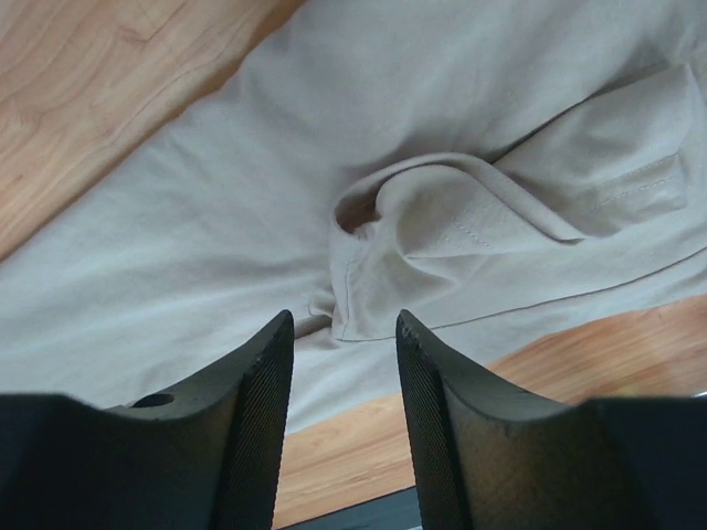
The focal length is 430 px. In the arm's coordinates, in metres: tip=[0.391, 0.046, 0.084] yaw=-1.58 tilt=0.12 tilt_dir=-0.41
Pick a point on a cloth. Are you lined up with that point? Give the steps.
Cloth: pixel (479, 166)
Where the gripper would land: (342, 260)
Error right in the image: about 0.050 m
Error up in the image: about 0.037 m
Image right, in the arm's axes = (cos(yaw), sin(yaw)) = (cos(-1.58), sin(-1.58)) = (-0.009, -1.000)
Image up, in the arm's axes = (-sin(yaw), cos(yaw)) = (1.000, -0.009)
Move = error right * image right + error up * image up = 0.050 * (-0.009, -1.000) + 0.037 * (1.000, -0.009) = (0.037, -0.050) m
Target = tip + move = (0.391, 0.046) + (0.037, -0.050) = (0.428, -0.004) m
Distance to move = sqrt(0.037^2 + (-0.050)^2) = 0.062 m
Lined up (within 0.02 m)? 0.062 >= 0.02, so no
